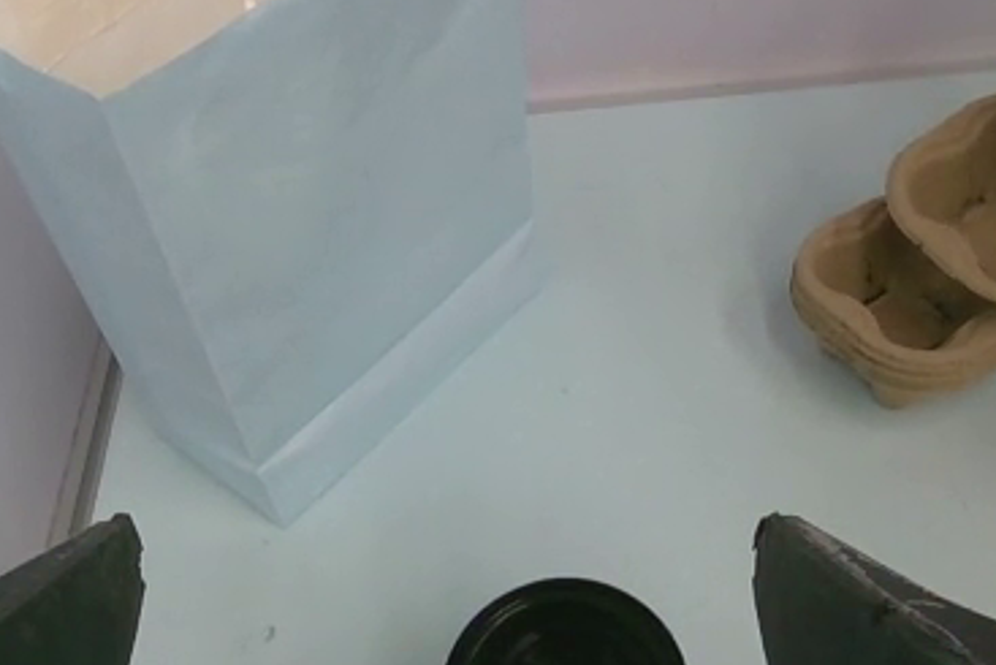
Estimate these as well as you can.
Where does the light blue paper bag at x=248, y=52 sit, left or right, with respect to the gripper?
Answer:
left
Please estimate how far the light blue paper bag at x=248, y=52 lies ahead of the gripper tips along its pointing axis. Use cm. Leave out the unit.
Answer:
24.3
